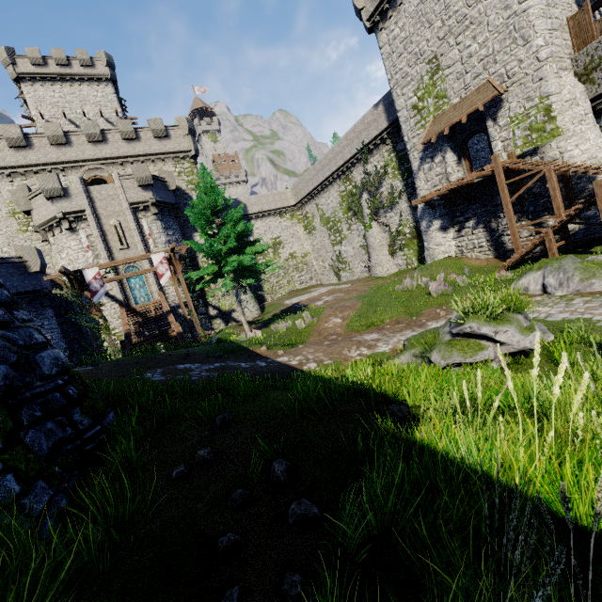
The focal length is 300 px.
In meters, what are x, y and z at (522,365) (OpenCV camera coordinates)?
(5.18, 1.51, 7.04)

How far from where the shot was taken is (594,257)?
10.8 meters

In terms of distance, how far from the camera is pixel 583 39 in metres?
16.3

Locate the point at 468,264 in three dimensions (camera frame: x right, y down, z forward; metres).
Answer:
(11.83, -2.55, 21.20)

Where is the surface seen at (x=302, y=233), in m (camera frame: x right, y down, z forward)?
(0.23, -10.76, 48.16)

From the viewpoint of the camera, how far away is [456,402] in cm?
321

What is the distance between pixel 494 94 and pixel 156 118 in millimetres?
30564

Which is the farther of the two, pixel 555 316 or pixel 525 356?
pixel 555 316

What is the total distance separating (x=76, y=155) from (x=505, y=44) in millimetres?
34900

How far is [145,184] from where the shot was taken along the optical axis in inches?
1086

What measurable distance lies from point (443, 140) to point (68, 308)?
34229mm

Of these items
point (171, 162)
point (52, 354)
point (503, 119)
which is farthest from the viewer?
point (171, 162)

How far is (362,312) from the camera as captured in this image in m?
16.3

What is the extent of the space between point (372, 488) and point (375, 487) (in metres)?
0.16

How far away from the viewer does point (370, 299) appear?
1839 cm

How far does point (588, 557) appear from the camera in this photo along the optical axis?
6.73ft

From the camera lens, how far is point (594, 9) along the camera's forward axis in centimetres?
1695

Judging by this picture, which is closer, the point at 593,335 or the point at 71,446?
the point at 71,446

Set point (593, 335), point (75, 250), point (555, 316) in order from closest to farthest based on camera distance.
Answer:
1. point (593, 335)
2. point (555, 316)
3. point (75, 250)

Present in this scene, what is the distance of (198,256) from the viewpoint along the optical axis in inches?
1308

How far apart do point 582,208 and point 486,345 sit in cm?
1259

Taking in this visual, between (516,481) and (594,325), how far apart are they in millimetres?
8153
